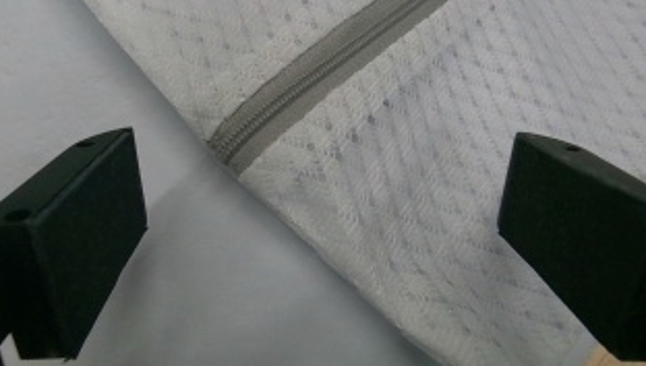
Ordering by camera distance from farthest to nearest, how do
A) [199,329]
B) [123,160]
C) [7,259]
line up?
[199,329], [123,160], [7,259]

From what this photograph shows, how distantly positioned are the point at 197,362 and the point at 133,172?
4.8 centimetres

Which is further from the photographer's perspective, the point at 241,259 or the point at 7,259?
the point at 241,259

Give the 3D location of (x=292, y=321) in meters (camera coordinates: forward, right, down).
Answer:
(0.111, -0.008, 0.034)

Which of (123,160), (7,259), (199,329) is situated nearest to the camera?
(7,259)

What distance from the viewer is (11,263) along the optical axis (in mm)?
63

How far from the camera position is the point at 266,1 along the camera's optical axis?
13.4 centimetres

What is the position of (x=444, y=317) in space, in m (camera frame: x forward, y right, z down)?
(0.119, 0.031, 0.034)

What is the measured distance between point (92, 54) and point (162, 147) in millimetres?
35

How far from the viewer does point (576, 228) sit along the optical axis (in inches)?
3.14

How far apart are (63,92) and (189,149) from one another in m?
0.040

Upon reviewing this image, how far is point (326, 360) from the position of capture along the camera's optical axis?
11.0 centimetres

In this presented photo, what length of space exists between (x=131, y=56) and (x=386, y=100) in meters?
0.074

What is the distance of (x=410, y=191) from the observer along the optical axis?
127 mm

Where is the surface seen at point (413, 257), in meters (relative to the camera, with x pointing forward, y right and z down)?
(0.122, 0.024, 0.020)

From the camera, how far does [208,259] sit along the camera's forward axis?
112 millimetres

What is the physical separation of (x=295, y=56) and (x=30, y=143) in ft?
0.251

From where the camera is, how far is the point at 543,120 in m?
0.138

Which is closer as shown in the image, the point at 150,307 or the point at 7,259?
the point at 7,259

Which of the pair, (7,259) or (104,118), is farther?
(104,118)

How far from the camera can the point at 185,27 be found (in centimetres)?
12.8

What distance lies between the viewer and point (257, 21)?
131mm
